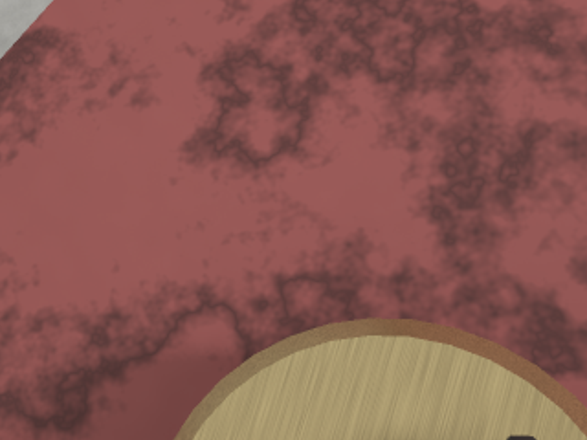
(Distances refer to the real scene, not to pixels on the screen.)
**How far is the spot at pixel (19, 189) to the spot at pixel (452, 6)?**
Approx. 115 mm.

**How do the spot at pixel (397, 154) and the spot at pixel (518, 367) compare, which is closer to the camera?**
The spot at pixel (518, 367).

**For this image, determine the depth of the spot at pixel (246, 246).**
Approx. 186 mm.

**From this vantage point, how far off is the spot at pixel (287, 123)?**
Approx. 196 mm.

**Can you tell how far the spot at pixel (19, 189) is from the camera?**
Approx. 199 mm.

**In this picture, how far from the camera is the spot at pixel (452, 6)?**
Approx. 201 mm.

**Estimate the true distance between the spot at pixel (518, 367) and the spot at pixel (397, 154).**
Approx. 67 mm.

